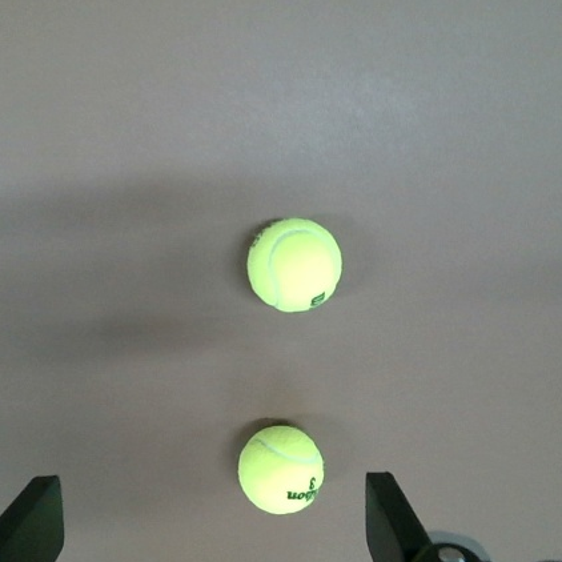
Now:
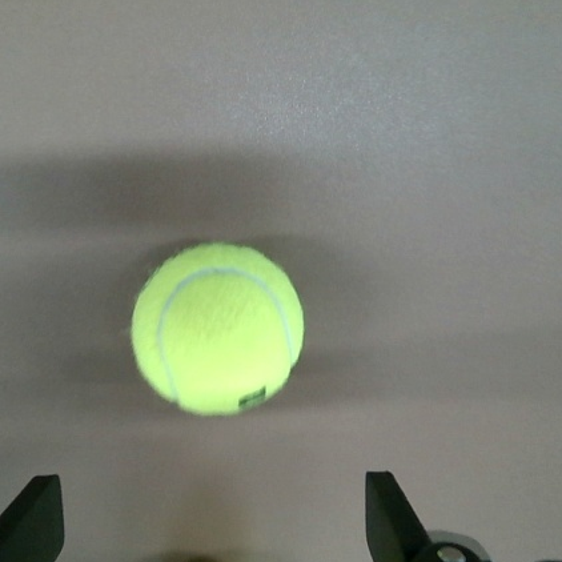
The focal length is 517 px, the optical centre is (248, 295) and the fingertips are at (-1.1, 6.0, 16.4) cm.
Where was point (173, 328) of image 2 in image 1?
[277, 263]
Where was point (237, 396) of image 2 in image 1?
[309, 298]
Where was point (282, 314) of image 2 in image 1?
[331, 253]
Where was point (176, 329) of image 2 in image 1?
[278, 263]
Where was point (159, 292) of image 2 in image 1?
[267, 243]
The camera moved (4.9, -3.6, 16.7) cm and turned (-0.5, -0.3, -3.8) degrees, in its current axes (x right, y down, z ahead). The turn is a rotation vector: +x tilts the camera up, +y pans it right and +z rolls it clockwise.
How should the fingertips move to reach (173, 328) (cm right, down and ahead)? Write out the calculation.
In image 1: (277, 263)
Lens distortion: small
Without the rotation = (277, 263) rotated by (0.5, 0.3, 3.8) degrees = (282, 261)
Parallax in x = 282 - 173 = 109 px
Pixels from centre = 282 - 248 = 34 px
Depth = (focal length × move right - pixels from centre × move ahead) / parallax = (517 × 4.9 - 34 × 16.7) / 109 = (2533.3 - 567.8) / 109 = 1965.5 / 109 = 18.0 cm
Right of the camera = (x - centre x) × depth / focal length = (173 - 248) × 18.0 / 517 = -2.6 cm
Down from the camera = (y - centre y) × depth / focal length = (328 - 295) × 18.0 / 517 = 1.1 cm
Offset = (right, down, depth) - fingertips = (-2.6, 1.1, 18.0) - (-1.1, 6.0, 16.4) = (-1.5, -4.9, 1.6) cm
If I closed now, would that point be between the fingertips? no
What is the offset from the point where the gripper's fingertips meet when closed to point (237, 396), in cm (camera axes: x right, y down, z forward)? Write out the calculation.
In image 1: (309, 298)
Lens distortion: small
Without the rotation = (309, 298) rotated by (0.5, 0.3, 3.8) degrees = (312, 298)
Parallax in y = 298 - 396 = -98 px
Pixels from centre = 298 - 295 = 3 px
Depth = (focal length × move down - pixels from centre × move ahead) / parallax = (517 × (-3.6) - 3 × 16.7) / (-98) = (-1861.2 - 50.1) / (-98) = -1911.3 / (-98) = 19.5 cm
Right of the camera = (x - centre x) × depth / focal length = (237 - 248) × 19.5 / 517 = -0.4 cm
Down from the camera = (y - centre y) × depth / focal length = (396 - 295) × 19.5 / 517 = 3.8 cm
Offset = (right, down, depth) - fingertips = (-0.4, 3.8, 19.5) - (-1.1, 6.0, 16.4) = (0.7, -2.2, 3.1) cm
If I closed now, would that point be between the fingertips? no
